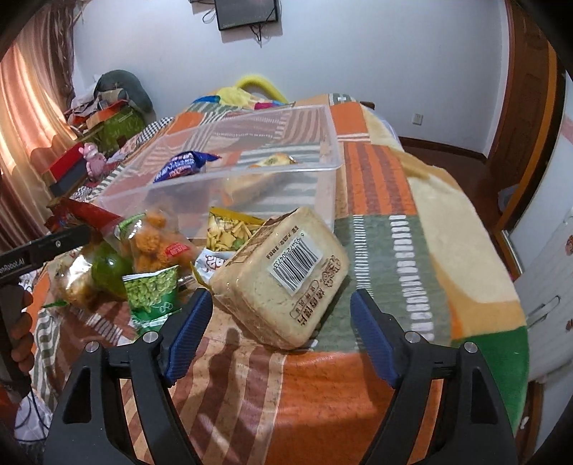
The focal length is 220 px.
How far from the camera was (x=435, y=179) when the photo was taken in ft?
0.701

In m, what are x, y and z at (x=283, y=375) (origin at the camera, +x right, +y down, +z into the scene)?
(0.002, 0.079, 0.109)

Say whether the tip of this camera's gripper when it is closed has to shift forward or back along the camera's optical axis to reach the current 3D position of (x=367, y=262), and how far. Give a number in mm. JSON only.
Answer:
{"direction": "forward", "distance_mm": 30}

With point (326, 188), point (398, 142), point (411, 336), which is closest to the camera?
point (411, 336)

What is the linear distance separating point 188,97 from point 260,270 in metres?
1.804

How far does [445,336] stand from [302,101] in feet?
2.492

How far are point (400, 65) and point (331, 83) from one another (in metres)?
0.544

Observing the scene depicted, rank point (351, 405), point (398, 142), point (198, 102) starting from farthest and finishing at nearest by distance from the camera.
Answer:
1. point (198, 102)
2. point (398, 142)
3. point (351, 405)

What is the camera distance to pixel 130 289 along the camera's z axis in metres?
0.143

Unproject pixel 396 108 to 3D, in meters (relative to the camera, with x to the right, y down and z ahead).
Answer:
(0.877, -0.968, 1.285)

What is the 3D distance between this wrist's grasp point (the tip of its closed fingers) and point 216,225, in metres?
0.075

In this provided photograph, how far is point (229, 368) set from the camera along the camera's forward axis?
0.116 meters

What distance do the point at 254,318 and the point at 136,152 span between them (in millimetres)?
763

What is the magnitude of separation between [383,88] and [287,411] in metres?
1.758

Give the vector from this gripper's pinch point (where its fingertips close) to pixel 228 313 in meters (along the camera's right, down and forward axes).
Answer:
(-0.038, 0.018, 0.020)

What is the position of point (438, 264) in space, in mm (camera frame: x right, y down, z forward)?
(125, 21, 142)

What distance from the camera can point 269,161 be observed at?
0.790ft

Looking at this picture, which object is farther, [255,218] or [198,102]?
[198,102]

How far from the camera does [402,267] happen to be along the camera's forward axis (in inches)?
5.77

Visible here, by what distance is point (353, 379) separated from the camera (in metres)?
0.100

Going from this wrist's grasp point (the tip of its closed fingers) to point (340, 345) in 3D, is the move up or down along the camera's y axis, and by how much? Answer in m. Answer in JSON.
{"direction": "down", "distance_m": 0.025}

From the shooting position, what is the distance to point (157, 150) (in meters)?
0.275

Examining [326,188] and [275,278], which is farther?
[326,188]

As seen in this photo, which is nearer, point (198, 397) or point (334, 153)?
point (198, 397)

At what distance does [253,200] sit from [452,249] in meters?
0.177

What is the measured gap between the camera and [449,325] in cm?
9.6

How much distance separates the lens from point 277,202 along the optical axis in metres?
0.163
